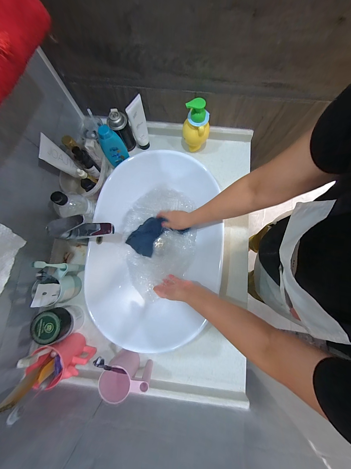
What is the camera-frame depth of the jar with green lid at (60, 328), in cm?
45.2
